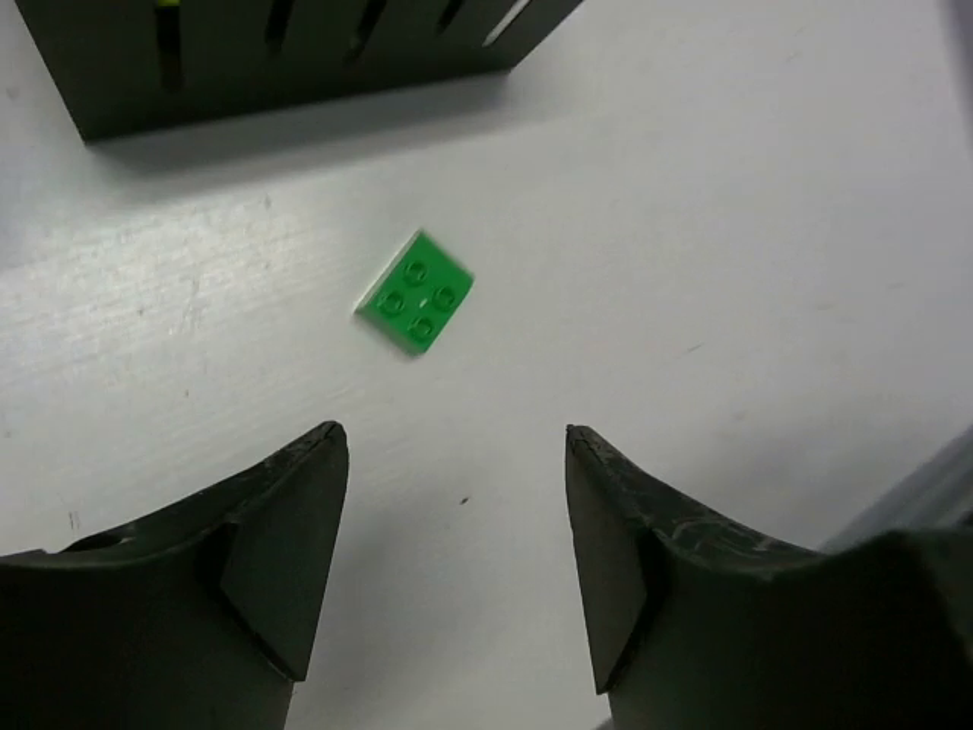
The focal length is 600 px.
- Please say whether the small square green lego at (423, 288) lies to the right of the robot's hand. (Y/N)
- N.
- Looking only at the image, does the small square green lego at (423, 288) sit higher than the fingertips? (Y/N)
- Y.
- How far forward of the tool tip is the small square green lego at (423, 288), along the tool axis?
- 4.1 in.
